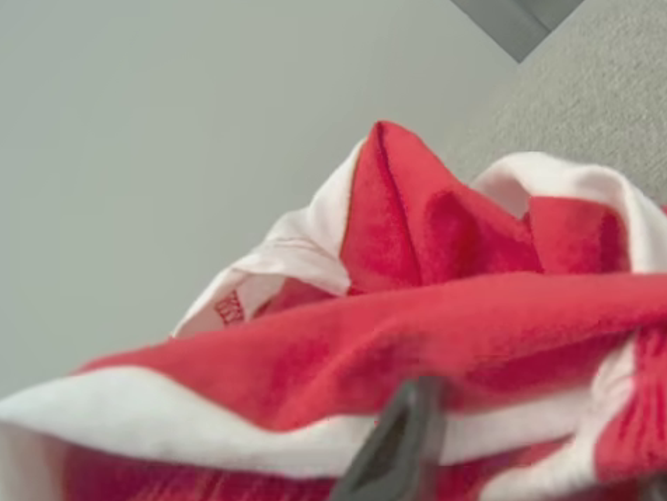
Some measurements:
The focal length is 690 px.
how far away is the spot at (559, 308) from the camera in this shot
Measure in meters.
approximately 0.098 meters
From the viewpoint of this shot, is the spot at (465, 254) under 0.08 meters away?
no
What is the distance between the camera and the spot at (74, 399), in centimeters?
approximately 11.8 centimeters
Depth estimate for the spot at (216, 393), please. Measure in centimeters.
approximately 11.7 centimeters
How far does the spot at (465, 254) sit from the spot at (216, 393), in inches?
approximately 2.8 inches
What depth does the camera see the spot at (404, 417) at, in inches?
approximately 3.9 inches
